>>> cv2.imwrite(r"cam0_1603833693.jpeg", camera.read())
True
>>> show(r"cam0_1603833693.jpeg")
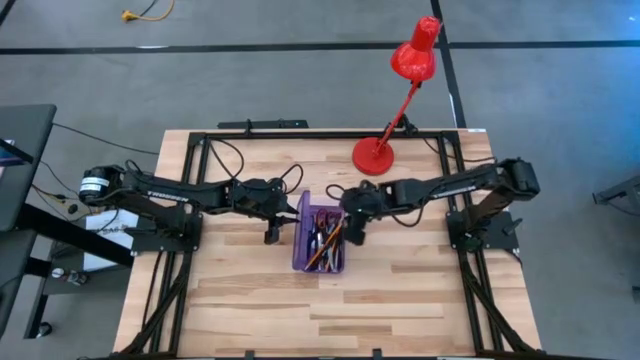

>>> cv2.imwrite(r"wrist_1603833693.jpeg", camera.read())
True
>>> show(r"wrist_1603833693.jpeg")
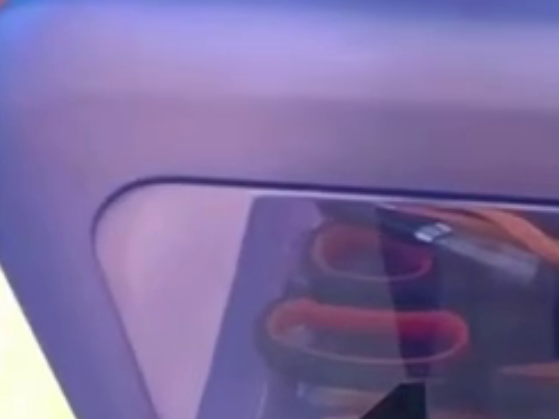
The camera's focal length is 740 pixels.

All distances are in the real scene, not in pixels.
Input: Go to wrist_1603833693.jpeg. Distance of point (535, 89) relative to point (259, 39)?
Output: I'd say 34 mm.
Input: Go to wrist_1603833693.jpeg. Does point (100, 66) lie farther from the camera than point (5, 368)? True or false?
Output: False.
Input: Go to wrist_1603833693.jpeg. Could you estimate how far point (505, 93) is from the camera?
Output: It's about 86 mm away.
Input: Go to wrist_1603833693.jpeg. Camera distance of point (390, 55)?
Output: The camera is 90 mm from point (390, 55).
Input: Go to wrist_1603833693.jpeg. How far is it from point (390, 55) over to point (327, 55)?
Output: 8 mm
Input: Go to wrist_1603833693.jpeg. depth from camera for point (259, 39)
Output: Somewhere near 95 mm.
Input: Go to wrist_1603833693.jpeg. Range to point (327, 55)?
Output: It's about 91 mm away.
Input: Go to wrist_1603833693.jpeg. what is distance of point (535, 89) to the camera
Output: I'd estimate 85 mm.
